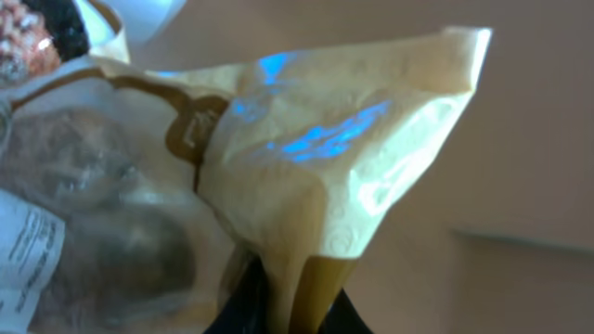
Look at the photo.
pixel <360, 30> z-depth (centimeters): 31.7
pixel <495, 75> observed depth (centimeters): 30.6
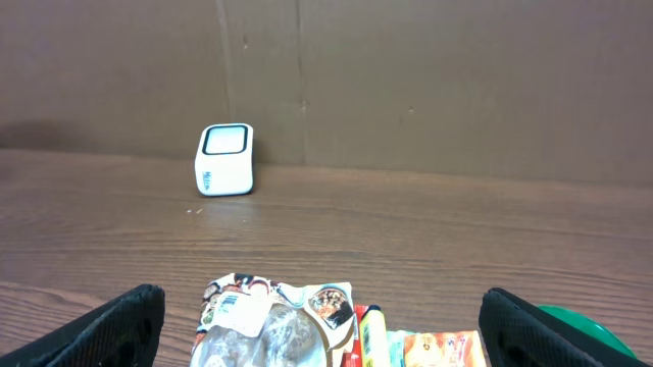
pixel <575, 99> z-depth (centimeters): 51.2
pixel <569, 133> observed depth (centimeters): 53.3
